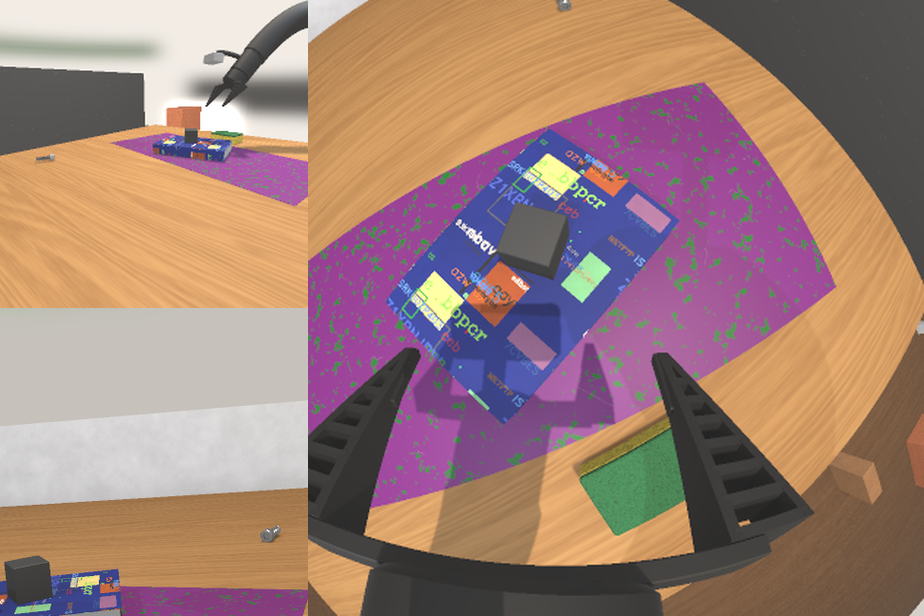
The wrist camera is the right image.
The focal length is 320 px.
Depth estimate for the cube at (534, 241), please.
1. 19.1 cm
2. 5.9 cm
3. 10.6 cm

1. 19.1 cm

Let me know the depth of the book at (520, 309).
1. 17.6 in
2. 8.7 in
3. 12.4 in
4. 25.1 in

2. 8.7 in

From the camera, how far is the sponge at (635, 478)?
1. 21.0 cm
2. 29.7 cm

1. 21.0 cm

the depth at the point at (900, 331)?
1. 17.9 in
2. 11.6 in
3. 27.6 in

2. 11.6 in

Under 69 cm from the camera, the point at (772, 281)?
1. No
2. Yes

2. Yes

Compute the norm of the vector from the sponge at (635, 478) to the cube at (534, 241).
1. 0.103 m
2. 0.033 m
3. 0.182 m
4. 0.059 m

3. 0.182 m

